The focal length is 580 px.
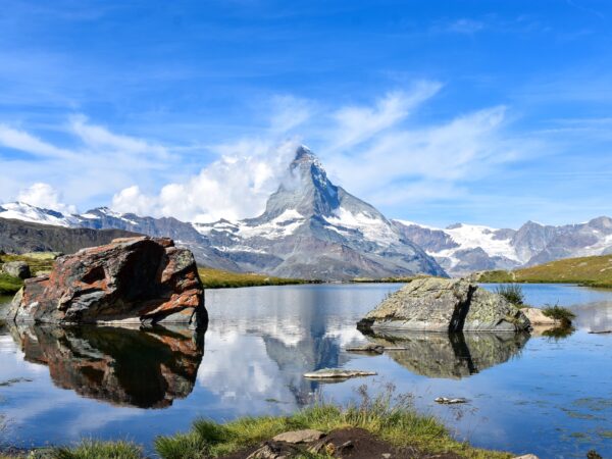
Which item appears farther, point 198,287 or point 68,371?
point 198,287

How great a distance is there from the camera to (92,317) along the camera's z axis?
190 ft

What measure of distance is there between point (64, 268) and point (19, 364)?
947 inches

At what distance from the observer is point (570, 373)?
3241 cm

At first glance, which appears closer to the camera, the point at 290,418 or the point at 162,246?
the point at 290,418

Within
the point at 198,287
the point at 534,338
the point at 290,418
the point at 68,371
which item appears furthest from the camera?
the point at 198,287

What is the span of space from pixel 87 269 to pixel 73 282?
6.70ft

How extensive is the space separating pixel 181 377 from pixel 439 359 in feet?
55.2

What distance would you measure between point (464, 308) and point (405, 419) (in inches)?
1512

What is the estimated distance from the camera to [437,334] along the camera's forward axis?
172ft

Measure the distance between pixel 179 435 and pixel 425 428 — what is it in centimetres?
792

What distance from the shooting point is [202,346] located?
44.0 meters

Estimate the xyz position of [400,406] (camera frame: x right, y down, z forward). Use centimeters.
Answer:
(344, 644, 2103)

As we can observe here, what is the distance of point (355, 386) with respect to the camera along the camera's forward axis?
28.8 metres

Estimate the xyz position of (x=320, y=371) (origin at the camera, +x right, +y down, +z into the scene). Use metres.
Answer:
(0.83, 8.03, 32.59)

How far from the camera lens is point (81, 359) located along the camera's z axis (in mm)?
36094

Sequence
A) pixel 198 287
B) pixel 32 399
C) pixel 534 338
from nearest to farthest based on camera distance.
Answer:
pixel 32 399 < pixel 534 338 < pixel 198 287

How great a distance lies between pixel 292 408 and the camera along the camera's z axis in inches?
961

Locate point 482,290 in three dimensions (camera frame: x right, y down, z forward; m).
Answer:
(17.67, 6.06, 57.69)

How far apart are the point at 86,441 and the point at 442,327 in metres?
40.5

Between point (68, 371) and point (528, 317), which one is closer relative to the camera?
point (68, 371)

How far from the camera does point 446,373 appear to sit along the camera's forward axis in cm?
3269

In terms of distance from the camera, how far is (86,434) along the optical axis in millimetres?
20328
